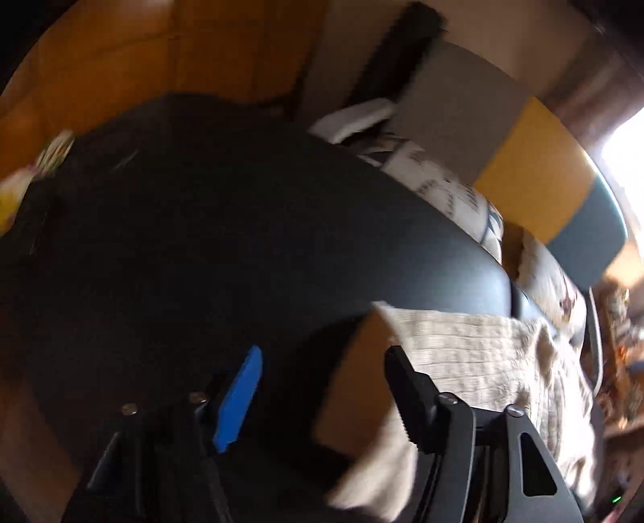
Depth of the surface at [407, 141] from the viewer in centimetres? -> Approximately 66.1 cm.
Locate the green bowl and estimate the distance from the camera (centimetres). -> I'd need a view that shows the green bowl, and this one doesn't.
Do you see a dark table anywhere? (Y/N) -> Y
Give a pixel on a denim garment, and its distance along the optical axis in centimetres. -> I can't tell, because I don't see any denim garment.
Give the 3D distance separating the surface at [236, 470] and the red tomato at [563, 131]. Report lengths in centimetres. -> The camera can't see the red tomato from here.
